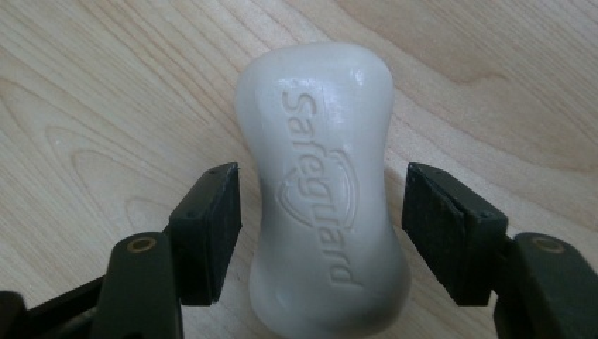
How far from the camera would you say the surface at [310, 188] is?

~0.086 m

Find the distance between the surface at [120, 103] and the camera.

~0.122 m

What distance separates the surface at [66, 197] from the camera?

~0.122 m

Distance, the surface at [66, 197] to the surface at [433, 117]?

~0.147 m

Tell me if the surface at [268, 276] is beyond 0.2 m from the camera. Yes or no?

No

